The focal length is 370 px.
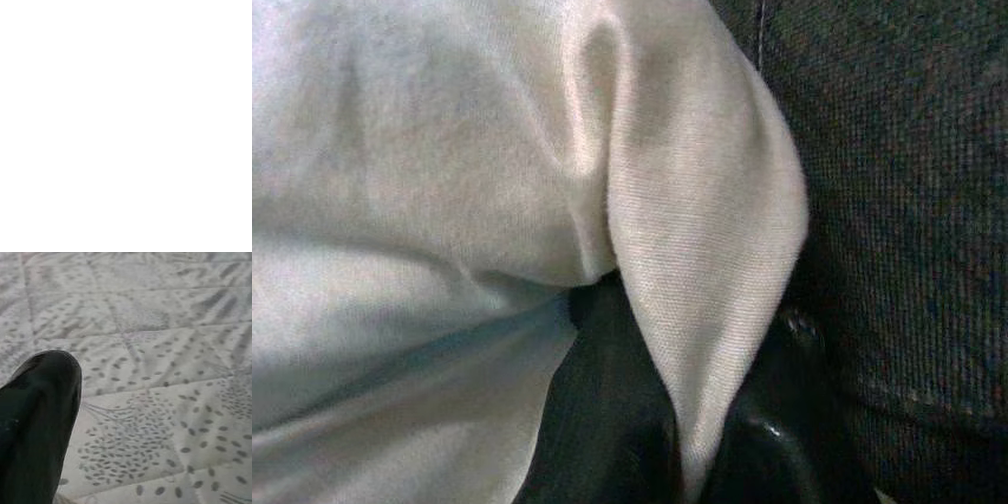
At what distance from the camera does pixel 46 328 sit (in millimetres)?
439

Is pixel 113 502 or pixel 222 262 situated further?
pixel 222 262

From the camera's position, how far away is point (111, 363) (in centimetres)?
39.4

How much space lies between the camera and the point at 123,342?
42.4 cm

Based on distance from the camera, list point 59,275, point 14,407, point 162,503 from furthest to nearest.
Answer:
point 59,275, point 162,503, point 14,407

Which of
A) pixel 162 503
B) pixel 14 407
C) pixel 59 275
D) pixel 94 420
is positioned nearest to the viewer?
pixel 14 407

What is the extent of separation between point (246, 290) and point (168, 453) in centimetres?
34.1

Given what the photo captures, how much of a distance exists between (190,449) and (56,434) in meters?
0.238

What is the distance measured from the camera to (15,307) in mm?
472

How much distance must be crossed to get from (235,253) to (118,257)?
22.1 centimetres

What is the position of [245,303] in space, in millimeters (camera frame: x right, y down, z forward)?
(170, -106, 509)

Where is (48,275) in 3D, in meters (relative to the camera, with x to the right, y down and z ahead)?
(-0.110, -0.148, 0.542)

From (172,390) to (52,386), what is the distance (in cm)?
28.7

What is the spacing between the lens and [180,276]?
56.5cm

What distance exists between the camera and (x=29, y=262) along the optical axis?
572 millimetres

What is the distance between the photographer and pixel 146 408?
0.346 meters

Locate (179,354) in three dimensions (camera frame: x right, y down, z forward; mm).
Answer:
(60, -27, 411)

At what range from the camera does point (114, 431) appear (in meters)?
0.324

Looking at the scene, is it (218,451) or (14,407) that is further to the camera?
(218,451)

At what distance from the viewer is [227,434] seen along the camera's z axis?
324mm

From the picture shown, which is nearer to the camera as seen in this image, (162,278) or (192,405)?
(192,405)

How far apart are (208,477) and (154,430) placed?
2.47 inches

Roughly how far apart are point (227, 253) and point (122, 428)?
465 mm
